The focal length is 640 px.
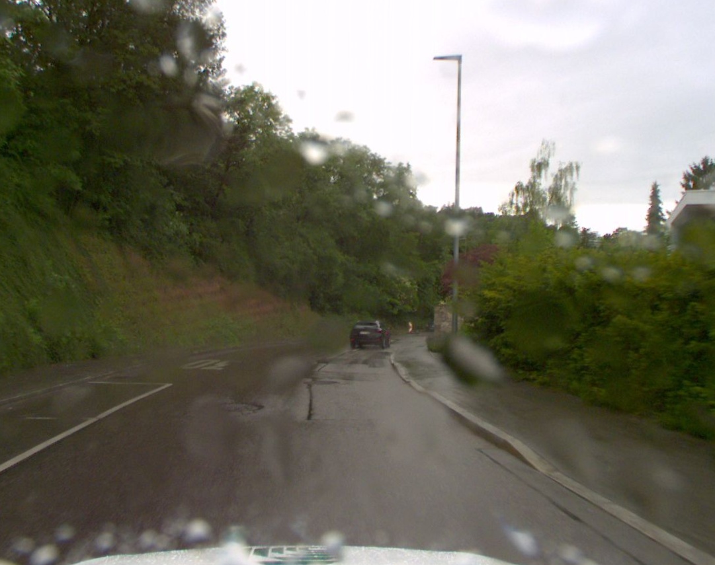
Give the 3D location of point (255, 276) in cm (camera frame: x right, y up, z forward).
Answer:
(-698, 39, 4181)

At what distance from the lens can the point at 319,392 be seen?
39.2ft

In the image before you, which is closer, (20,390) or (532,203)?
(20,390)

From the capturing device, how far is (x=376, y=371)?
56.2ft

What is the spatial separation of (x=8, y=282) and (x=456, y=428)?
463 inches

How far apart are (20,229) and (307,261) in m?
33.7

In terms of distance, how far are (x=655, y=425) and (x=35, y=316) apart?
13.2 metres

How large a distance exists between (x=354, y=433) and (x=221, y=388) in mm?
5153

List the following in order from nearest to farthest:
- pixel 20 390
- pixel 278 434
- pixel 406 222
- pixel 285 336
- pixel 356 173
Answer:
pixel 278 434
pixel 20 390
pixel 285 336
pixel 356 173
pixel 406 222

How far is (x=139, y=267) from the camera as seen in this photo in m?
26.3

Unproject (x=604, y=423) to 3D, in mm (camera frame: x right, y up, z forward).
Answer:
(2870, -1665, 8057)

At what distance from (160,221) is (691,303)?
26.3 m

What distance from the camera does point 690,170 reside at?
65907 mm

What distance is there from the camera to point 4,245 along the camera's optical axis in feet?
49.9

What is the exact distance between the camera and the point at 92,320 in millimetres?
18868

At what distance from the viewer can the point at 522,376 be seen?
12.6m

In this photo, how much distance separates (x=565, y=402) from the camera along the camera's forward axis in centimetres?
968

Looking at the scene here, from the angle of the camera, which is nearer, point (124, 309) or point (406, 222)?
point (124, 309)

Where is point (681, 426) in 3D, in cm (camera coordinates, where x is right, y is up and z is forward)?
(357, -162, 774)

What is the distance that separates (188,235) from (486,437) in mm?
29078

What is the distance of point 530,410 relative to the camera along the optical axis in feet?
29.1

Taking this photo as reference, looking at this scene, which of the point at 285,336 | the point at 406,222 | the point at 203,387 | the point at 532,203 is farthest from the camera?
the point at 406,222
